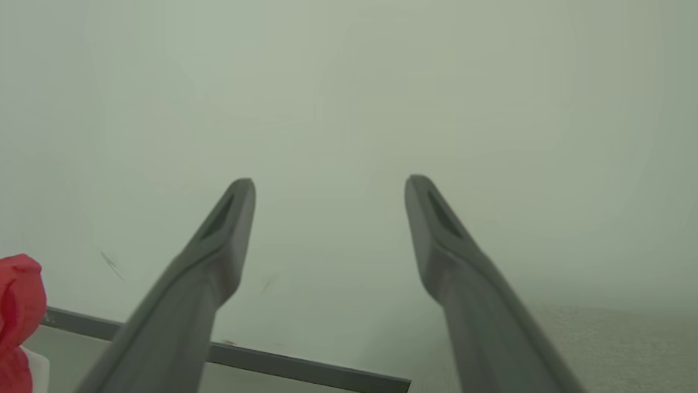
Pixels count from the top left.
- Which is more close to camera, the point at 632,175 or the point at 75,263?
[A] the point at 75,263 [B] the point at 632,175
- [B] the point at 632,175
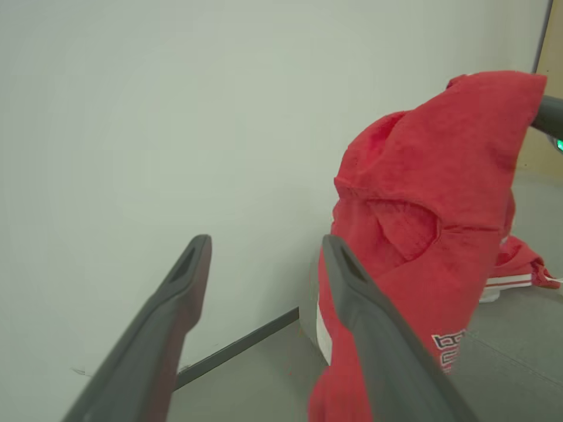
- Which is more close to camera, the point at 104,97 or the point at 380,94?
[A] the point at 104,97 [B] the point at 380,94
- [A] the point at 104,97
